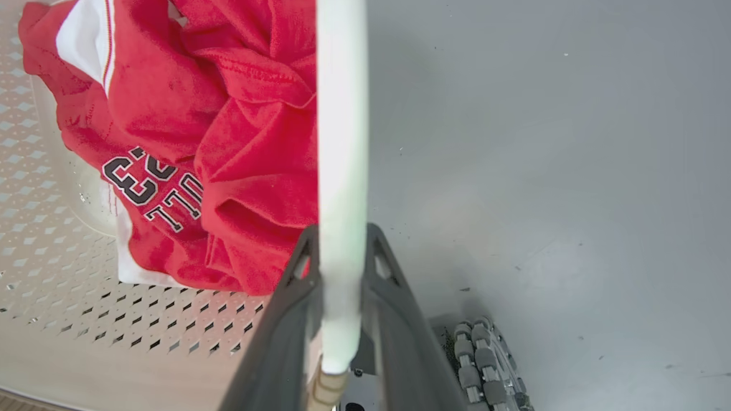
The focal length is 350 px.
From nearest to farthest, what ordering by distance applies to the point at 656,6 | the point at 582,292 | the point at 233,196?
the point at 233,196, the point at 656,6, the point at 582,292

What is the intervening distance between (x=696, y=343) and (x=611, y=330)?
9.7 cm

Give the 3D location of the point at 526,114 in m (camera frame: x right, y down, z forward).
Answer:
(0.179, -0.102, 0.413)

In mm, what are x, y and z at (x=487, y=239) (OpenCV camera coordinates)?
(150, 41, 455)

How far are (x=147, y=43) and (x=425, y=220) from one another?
359mm

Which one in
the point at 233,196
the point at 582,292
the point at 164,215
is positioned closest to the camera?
the point at 233,196

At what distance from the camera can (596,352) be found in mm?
466

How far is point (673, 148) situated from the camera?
0.39m

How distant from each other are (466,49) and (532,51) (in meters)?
0.07

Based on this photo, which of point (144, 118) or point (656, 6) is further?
point (656, 6)

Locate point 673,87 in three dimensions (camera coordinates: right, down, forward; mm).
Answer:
(316, -122, 380)

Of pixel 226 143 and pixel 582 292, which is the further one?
pixel 582 292

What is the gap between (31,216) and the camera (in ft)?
0.81

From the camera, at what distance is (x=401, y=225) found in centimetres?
47.2

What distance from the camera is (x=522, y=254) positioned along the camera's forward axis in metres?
0.45

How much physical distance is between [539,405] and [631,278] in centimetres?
21.6

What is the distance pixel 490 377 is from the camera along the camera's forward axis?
34.8 centimetres

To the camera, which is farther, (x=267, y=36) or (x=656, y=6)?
(x=656, y=6)

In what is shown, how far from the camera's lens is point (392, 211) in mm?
470

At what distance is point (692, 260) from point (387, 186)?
1.168 ft

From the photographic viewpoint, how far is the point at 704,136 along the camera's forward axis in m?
0.39

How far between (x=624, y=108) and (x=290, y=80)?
379 mm

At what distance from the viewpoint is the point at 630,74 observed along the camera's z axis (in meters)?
0.39
